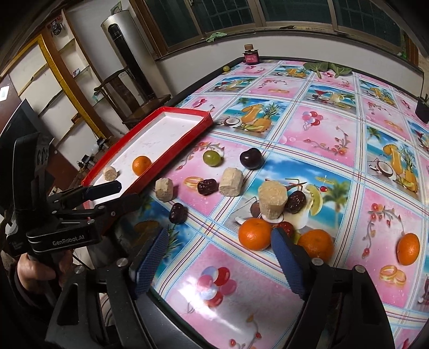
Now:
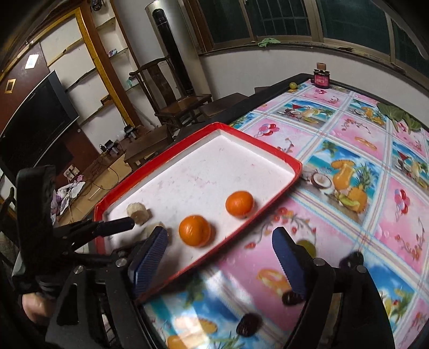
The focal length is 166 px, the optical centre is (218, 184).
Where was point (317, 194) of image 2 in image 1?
[227, 129]
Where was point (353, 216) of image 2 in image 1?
[257, 134]
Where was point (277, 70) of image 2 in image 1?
[227, 60]
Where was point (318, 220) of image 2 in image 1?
[226, 142]
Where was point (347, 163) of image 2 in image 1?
[256, 106]
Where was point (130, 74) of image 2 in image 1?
[95, 89]
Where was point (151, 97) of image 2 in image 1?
[116, 107]
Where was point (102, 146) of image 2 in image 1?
[80, 163]
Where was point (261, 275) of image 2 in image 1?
[185, 181]
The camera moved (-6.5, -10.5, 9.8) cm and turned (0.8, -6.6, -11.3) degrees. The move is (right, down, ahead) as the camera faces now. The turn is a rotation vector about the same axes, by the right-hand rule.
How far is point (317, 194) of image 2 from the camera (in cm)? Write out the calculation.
In image 1: (227, 129)
Lens distortion: too large to triangulate
Depth: about 19.5 cm
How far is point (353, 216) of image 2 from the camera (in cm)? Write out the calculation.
In image 1: (257, 134)
Lens distortion: too large to triangulate
Depth: about 15.8 cm
